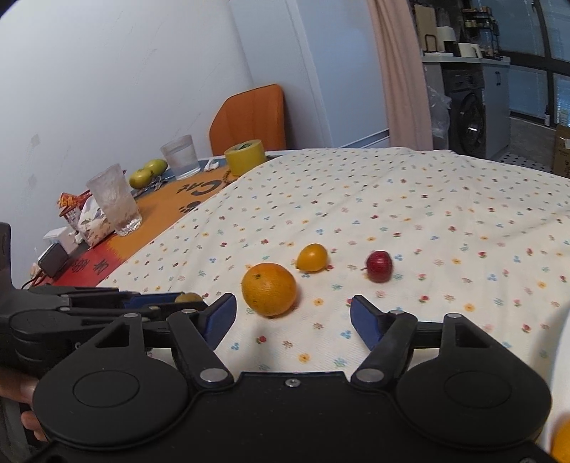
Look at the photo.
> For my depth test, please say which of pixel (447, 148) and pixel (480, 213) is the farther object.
pixel (447, 148)
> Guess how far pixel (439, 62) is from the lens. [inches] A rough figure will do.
42
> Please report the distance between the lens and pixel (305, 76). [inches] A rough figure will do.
34
